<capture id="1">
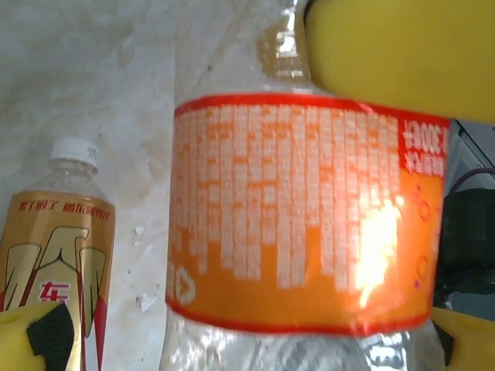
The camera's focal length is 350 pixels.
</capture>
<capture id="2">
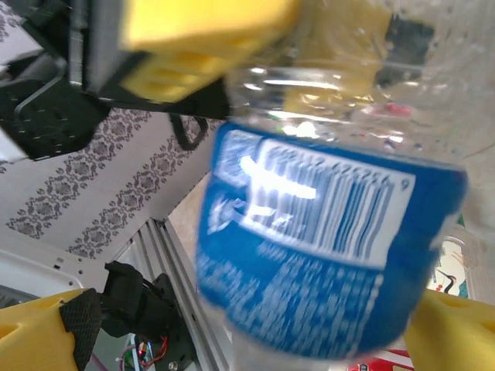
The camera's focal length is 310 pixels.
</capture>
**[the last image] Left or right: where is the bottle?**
right

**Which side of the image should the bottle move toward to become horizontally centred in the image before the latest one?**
right

